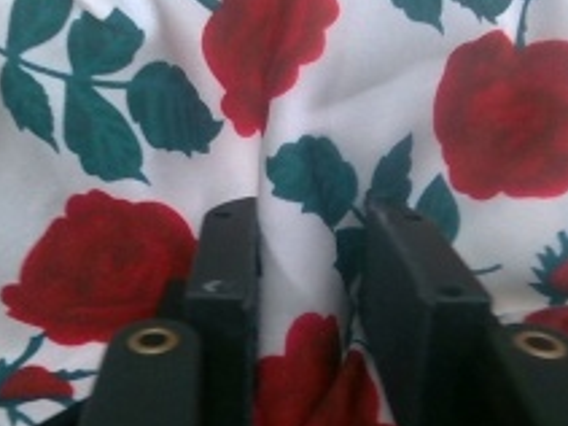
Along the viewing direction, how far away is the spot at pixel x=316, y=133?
8.9 cm
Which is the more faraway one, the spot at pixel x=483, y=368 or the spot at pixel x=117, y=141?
the spot at pixel x=117, y=141
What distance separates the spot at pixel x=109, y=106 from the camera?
9.9 cm
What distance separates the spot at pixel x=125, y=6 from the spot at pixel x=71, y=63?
1.3 cm
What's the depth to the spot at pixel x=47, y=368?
8.6 cm
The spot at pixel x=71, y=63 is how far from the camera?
9.5 cm
